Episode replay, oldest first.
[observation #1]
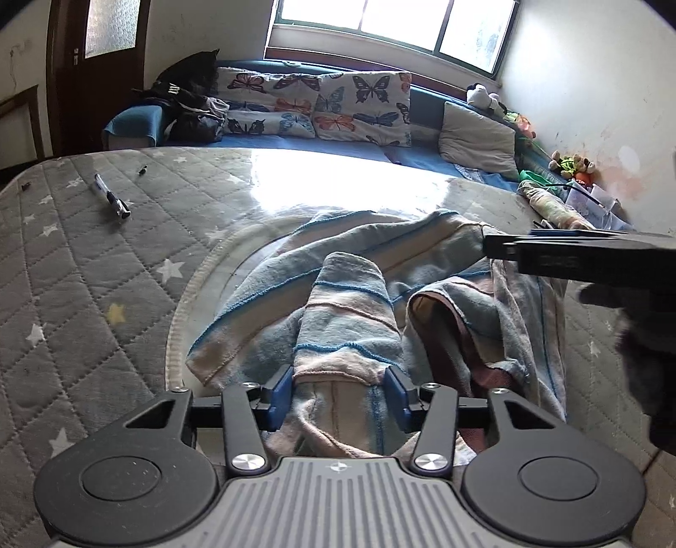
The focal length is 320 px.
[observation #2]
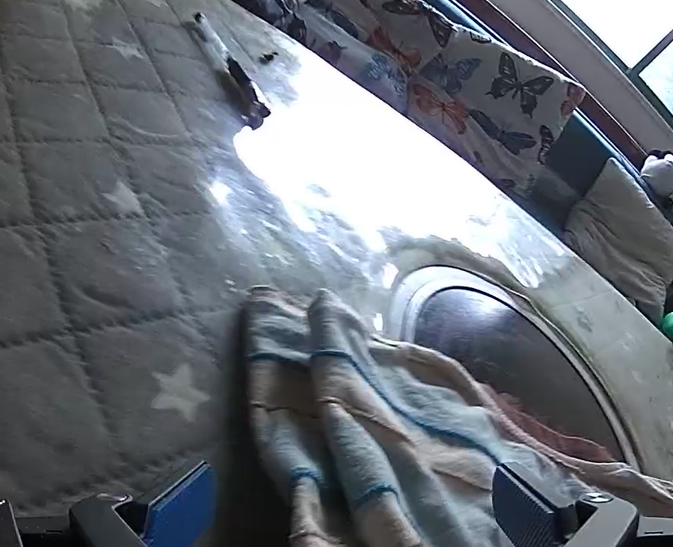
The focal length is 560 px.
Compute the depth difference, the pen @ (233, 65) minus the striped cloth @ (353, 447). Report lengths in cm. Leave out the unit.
20.3
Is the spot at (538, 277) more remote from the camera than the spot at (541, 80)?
No
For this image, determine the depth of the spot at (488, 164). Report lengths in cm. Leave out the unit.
185.5
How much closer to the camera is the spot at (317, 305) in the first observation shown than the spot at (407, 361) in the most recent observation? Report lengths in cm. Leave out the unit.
5.8
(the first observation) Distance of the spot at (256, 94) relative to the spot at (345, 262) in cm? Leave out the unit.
162.6
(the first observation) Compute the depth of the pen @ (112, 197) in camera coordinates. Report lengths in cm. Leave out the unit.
26.8
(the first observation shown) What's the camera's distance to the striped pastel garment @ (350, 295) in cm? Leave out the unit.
20.9
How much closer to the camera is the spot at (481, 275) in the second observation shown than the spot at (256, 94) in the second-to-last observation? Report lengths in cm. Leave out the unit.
96.0
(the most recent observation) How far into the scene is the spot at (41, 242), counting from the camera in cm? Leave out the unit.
19.5
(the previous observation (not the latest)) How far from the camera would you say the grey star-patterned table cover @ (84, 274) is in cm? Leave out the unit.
20.2
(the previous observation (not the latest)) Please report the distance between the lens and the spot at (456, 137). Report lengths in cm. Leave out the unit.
173.6
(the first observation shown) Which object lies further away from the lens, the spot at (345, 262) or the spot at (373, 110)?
spot at (373, 110)
